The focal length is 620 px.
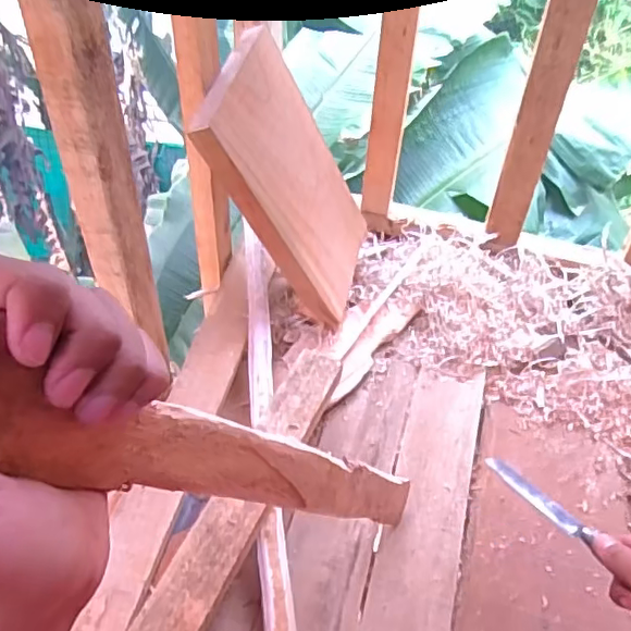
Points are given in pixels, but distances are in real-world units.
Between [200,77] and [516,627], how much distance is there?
2.094 ft

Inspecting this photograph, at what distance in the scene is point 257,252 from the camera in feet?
2.661

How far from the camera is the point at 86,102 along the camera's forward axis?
1.545ft

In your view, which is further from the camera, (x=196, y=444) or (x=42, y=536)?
(x=196, y=444)

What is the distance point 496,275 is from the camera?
2.975ft

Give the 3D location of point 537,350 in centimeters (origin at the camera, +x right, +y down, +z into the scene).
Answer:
(29.7, 4.7, 82.5)

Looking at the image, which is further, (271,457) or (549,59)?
(549,59)

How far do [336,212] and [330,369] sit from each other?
24.6cm

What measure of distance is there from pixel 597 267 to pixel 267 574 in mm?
654

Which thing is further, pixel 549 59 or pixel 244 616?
pixel 549 59

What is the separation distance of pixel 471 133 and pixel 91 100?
1591 mm

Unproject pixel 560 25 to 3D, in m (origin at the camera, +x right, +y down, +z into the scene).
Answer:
(0.297, -0.350, 0.747)

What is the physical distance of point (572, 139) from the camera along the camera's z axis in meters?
1.848

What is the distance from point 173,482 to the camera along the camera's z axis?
10.48 inches

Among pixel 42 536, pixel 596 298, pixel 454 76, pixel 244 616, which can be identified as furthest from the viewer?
pixel 454 76

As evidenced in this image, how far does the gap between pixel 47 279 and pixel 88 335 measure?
0.021 m

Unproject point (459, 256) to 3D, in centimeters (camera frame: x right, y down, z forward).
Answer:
(21.5, -8.8, 92.2)

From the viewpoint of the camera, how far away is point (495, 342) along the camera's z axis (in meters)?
0.828

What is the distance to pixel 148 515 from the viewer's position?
0.589 metres

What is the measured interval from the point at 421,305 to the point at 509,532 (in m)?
0.330

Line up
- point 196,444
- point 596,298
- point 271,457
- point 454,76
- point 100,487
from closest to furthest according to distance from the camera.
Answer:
point 100,487 < point 196,444 < point 271,457 < point 596,298 < point 454,76

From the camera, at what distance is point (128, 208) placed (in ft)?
1.858

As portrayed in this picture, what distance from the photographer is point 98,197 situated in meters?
0.520
